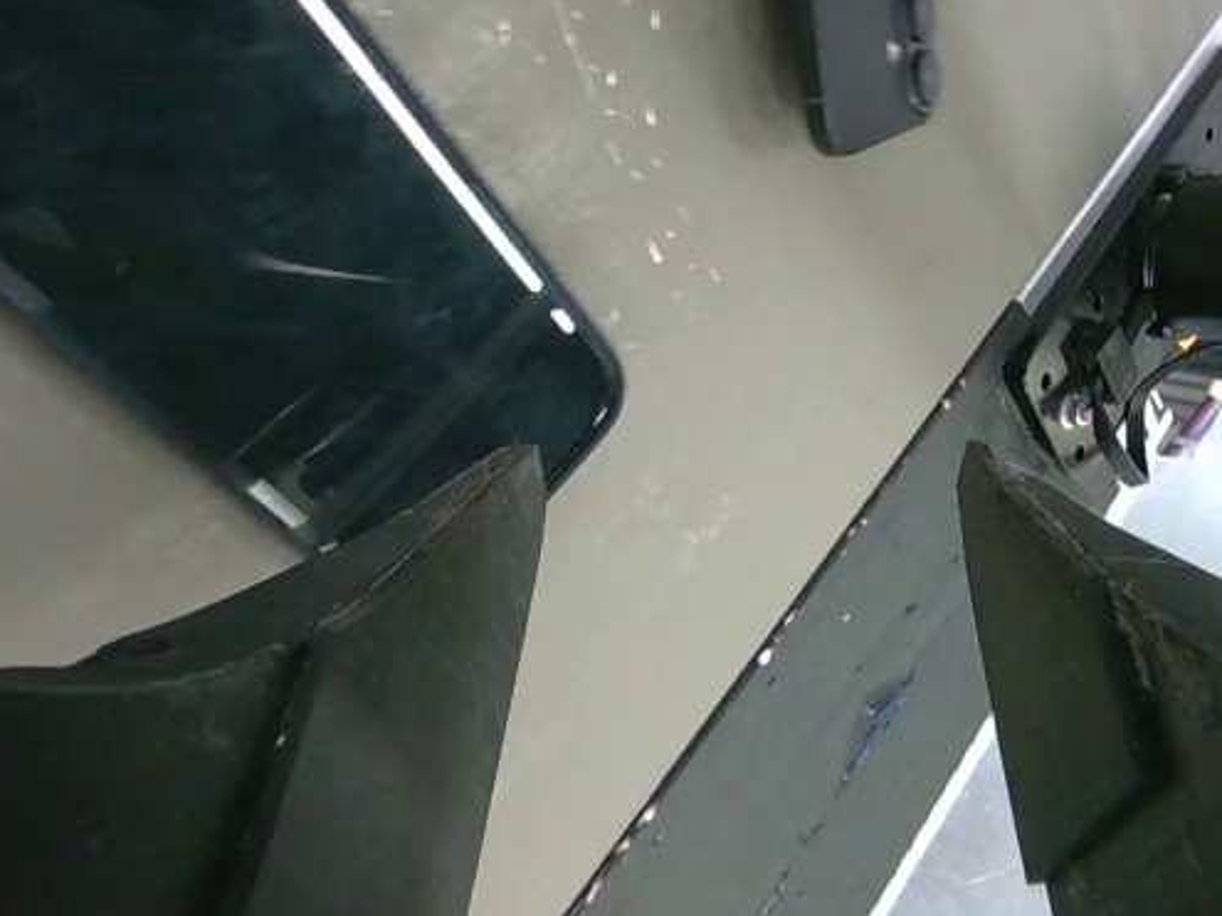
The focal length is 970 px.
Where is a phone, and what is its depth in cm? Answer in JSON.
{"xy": [193, 174], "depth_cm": 16.1}
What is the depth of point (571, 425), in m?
0.216
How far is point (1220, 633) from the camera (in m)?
0.077
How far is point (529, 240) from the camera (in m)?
0.216
